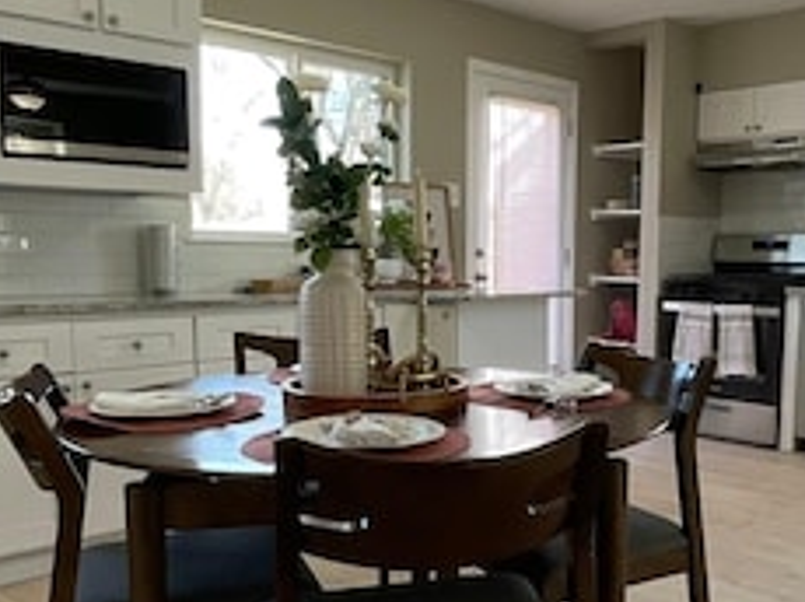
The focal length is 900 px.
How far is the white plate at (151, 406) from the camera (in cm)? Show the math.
Edge pixels: (85, 403), (236, 403)
Actual span ≈ 29.4 cm
Apparent span = 236 - 85 = 151 px
Distance from the camera = focal length * actual span / apparent span = 900 * 29.4 / 151 = 175.2 cm
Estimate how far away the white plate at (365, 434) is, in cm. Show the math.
Edge pixels: (284, 429), (445, 436)
Actual span ≈ 27.9 cm
Apparent span = sqrt((445 - 284)^2 + (436 - 429)^2) = 161 px
Distance from the camera = focal length * actual span / apparent span = 900 * 27.9 / 161 = 156.0 cm
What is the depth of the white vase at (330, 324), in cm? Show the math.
Edge pixels: (335, 250), (335, 398)
Actual span ≈ 31.5 cm
Apparent span = 398 - 250 = 148 px
Distance from the camera = focal length * actual span / apparent span = 900 * 31.5 / 148 = 191.6 cm
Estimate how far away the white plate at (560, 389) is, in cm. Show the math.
Edge pixels: (494, 390), (613, 386)
Actual span ≈ 27.2 cm
Apparent span = sqrt((613 - 494)^2 + (390 - 386)^2) = 119 px
Distance from the camera = focal length * actual span / apparent span = 900 * 27.2 / 119 = 205.7 cm
